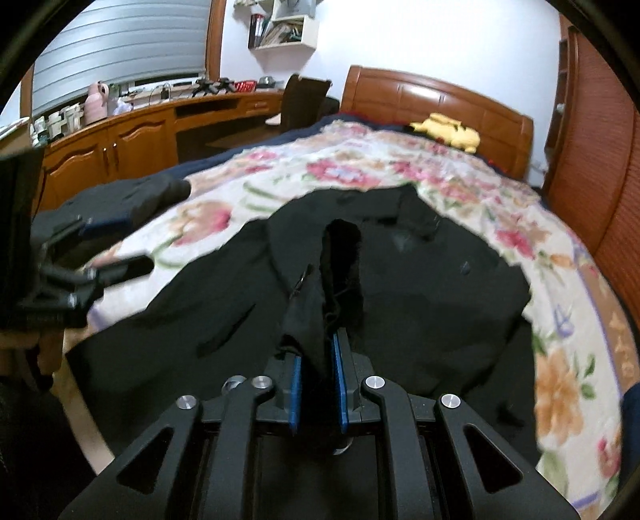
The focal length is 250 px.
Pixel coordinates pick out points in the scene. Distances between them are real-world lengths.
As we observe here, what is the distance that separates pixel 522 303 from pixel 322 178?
0.53 metres

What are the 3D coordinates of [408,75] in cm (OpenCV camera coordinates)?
(66.7, -141.5, 126.9)

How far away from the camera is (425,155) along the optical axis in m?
1.11

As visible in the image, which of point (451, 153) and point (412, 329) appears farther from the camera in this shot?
point (451, 153)

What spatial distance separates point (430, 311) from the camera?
0.23 m

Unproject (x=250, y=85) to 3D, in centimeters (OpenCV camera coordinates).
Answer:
(-50.0, -141.5, 143.3)

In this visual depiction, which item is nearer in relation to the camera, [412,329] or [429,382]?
[429,382]

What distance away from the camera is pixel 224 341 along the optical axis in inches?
8.77

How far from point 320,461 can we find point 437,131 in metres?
1.65

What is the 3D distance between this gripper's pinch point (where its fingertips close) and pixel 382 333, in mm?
109

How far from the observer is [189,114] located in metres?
1.05

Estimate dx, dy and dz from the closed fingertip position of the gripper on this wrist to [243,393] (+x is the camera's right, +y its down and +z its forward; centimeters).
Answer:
(-2.3, 0.1, -6.2)

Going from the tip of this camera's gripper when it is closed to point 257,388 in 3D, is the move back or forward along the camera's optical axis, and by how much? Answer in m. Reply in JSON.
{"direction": "back", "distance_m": 0.059}

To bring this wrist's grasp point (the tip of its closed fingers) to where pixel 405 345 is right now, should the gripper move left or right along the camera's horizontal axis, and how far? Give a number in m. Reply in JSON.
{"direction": "right", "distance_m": 0.078}

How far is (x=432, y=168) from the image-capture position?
909 mm

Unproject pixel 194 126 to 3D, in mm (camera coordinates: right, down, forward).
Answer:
(-675, -806, 1073)

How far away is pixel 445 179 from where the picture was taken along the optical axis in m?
0.79

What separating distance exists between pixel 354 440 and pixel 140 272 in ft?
0.64

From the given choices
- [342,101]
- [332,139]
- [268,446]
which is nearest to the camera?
[268,446]

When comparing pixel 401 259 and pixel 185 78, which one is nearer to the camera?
pixel 401 259

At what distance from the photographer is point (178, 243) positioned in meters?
0.36

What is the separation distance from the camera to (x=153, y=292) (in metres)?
0.27

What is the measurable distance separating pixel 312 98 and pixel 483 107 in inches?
46.87

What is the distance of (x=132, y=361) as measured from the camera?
17.9 cm

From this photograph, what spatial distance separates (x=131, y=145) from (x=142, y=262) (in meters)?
1.14

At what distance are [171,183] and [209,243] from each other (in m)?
0.20

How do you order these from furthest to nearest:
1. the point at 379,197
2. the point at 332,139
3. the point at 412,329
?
the point at 332,139
the point at 379,197
the point at 412,329
